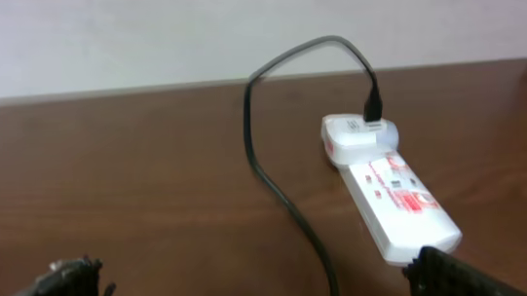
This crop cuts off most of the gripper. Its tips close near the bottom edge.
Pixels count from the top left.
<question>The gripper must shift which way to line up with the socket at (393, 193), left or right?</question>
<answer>Right, no doubt.</answer>
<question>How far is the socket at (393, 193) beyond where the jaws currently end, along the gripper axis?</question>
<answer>Close to 178 millimeters.</answer>
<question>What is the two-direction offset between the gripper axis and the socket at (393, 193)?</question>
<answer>It's 132 millimeters to the right and 68 millimeters down in the gripper's frame.</answer>
